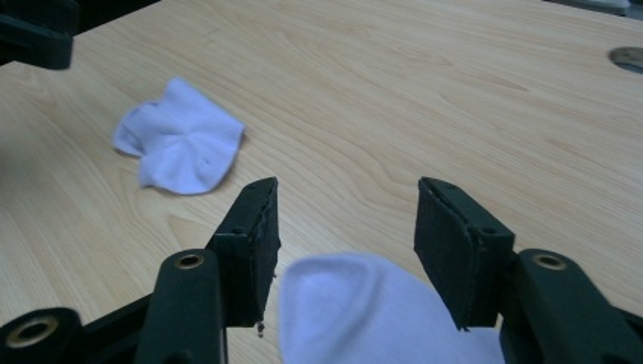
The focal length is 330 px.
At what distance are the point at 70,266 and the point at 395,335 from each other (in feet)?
0.664

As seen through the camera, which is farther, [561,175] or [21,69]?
[21,69]

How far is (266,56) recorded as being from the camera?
1.162 feet

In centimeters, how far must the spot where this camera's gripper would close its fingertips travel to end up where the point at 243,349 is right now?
10.9

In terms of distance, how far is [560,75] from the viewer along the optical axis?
11.73 inches

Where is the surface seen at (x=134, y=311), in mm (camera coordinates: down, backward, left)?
(25, -63, 36)

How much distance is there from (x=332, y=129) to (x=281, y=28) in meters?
0.196

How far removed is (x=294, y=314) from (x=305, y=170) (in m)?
0.106

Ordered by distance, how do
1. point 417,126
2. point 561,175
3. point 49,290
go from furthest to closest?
point 417,126, point 561,175, point 49,290

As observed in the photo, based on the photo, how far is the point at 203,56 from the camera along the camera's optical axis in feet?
1.194

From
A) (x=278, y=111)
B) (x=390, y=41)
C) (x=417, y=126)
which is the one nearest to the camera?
(x=417, y=126)

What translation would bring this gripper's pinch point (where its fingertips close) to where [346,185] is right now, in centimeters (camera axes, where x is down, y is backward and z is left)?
(-0.4, -12.0, -0.9)

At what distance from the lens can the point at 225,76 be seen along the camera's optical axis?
13.21 inches

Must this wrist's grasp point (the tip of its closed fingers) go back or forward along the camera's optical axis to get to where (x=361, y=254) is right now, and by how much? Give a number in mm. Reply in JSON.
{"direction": "forward", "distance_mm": 86}

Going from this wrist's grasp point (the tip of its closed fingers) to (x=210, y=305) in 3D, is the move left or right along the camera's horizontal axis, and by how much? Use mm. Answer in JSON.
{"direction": "left", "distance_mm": 28}

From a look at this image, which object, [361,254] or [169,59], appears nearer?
[361,254]

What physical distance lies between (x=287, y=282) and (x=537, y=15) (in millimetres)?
405

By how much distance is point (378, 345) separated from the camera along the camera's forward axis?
0.537ft

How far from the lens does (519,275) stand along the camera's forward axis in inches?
2.58

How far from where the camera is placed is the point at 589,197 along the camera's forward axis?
0.212 meters

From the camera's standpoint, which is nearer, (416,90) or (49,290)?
(49,290)

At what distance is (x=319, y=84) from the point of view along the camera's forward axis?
31.5cm

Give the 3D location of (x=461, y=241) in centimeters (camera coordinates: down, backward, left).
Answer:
(1.4, -7.5, -3.2)

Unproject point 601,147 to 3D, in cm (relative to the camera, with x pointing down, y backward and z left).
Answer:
(-2.5, -23.9, -20.5)

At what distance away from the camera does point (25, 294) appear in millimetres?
198

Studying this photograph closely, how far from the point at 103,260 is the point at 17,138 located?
0.185 meters

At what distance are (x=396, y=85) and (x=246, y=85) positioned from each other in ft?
0.472
